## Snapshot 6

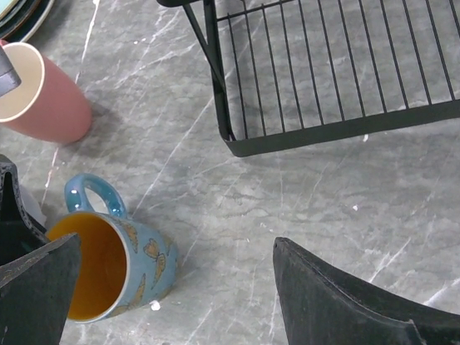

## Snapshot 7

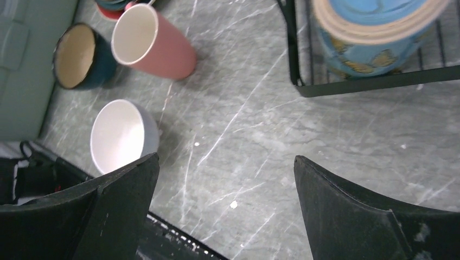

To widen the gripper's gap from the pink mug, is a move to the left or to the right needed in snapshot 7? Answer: Right.
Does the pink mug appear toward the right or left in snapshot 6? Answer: Left.
